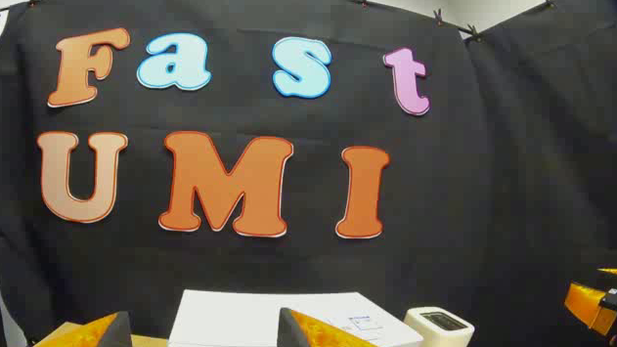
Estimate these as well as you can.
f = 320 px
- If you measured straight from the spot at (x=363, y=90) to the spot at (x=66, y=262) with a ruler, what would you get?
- 115.0 cm
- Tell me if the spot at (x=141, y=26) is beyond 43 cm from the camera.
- Yes
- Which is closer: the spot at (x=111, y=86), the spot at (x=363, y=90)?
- The spot at (x=111, y=86)
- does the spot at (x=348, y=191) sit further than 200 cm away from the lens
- No
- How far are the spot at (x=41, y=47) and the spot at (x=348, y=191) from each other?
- 120.0 cm
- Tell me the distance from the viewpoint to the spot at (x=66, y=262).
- 70.2 cm
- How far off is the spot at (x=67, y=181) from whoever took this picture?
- 72.8 cm
